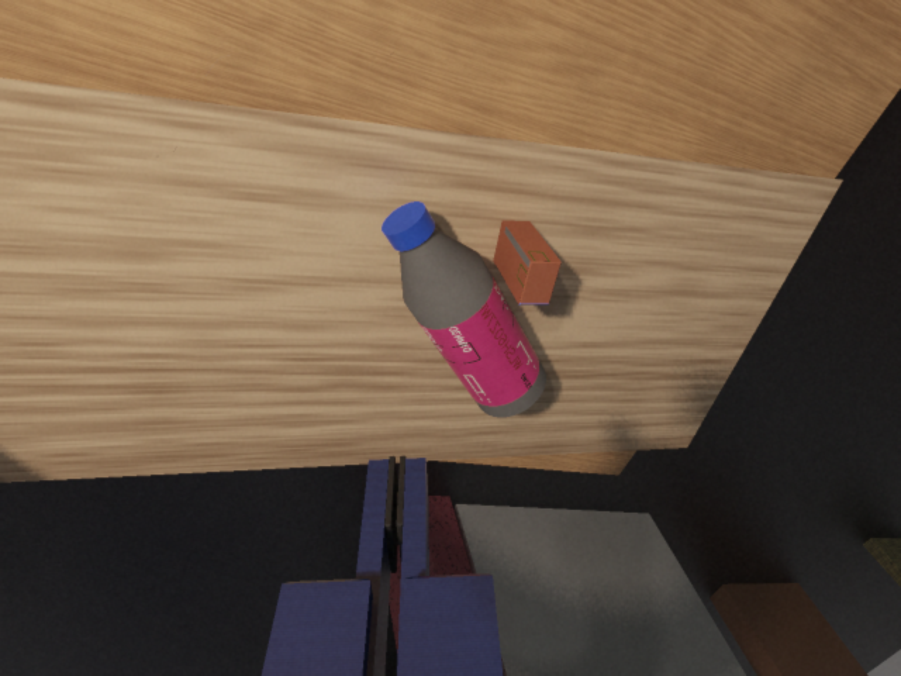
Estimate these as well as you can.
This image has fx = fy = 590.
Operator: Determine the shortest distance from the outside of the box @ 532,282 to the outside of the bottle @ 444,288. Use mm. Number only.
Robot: 6
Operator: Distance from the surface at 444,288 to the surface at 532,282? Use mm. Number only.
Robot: 56
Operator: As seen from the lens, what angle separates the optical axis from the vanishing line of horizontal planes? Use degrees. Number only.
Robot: 51
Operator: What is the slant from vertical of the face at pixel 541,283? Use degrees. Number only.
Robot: 90
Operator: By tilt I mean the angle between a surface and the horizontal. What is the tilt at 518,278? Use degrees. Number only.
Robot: 89
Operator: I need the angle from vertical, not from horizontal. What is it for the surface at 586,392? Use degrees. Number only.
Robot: 90
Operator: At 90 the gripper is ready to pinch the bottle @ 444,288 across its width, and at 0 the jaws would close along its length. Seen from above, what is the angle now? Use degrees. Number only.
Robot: 64
